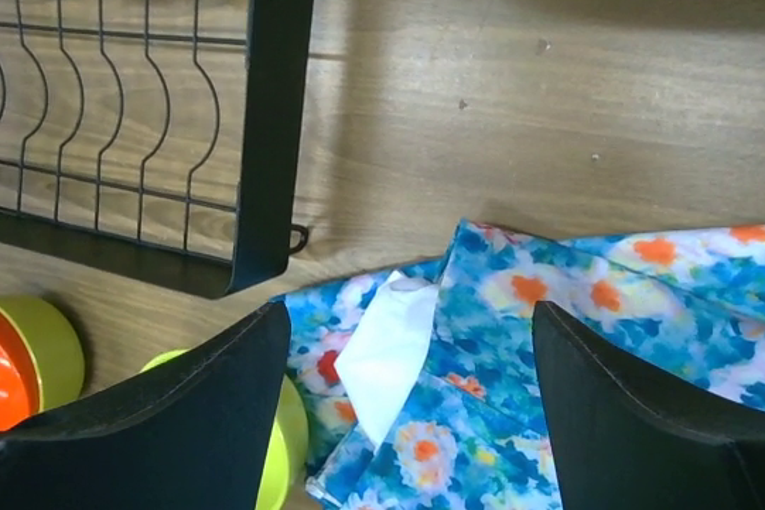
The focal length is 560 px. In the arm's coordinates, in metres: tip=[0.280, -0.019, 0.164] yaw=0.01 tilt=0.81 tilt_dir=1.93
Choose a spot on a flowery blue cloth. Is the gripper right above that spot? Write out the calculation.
Flowery blue cloth: pixel (761, 315)
Spot straight below the gripper: (504, 252)
Gap right in the picture ≈ 0.114 m
Gap up in the picture ≈ -0.029 m
Picture right, in the arm's axes = (cos(yaw), sin(yaw)) = (cos(0.01), sin(0.01)) = (1.000, 0.010)
Picture up, in the arm's axes = (-sin(yaw), cos(yaw)) = (-0.010, 1.000)
Move = gap right · picture right + gap up · picture up = 0.114 · (1.000, 0.010) + (-0.029) · (-0.010, 1.000) = (0.114, -0.028) m
Target = tip + move = (0.280, -0.019) + (0.114, -0.028) = (0.394, -0.047) m
Length of the move = √(0.114² + (-0.028)²) = 0.117 m
Lined up (within 0.02 m)? 0.117 ≥ 0.02, so no
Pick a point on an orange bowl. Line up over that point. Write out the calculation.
Orange bowl: pixel (7, 394)
Spot straight below the gripper: (504, 252)
Gap right in the picture ≈ -0.314 m
Gap up in the picture ≈ -0.099 m
Picture right, in the arm's axes = (cos(yaw), sin(yaw)) = (cos(0.01), sin(0.01)) = (1.000, 0.010)
Picture up, in the arm's axes = (-sin(yaw), cos(yaw)) = (-0.010, 1.000)
Move = gap right · picture right + gap up · picture up = -0.314 · (1.000, 0.010) + (-0.099) · (-0.010, 1.000) = (-0.313, -0.102) m
Target = tip + move = (0.280, -0.019) + (-0.313, -0.102) = (-0.033, -0.121) m
Length of the move = √((-0.313)² + (-0.102)²) = 0.329 m
Lined up already (within 0.02 m)? 0.329 ≥ 0.02, so no
